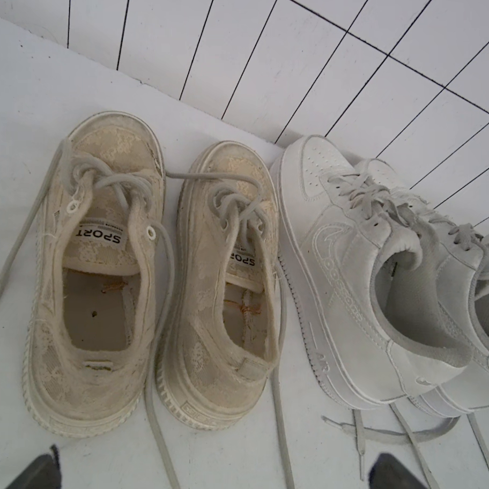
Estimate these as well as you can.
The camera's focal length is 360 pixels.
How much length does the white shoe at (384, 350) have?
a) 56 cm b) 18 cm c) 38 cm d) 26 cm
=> d
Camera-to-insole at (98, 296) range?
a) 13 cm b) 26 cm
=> b
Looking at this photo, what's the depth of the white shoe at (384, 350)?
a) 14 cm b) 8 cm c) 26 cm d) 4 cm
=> c
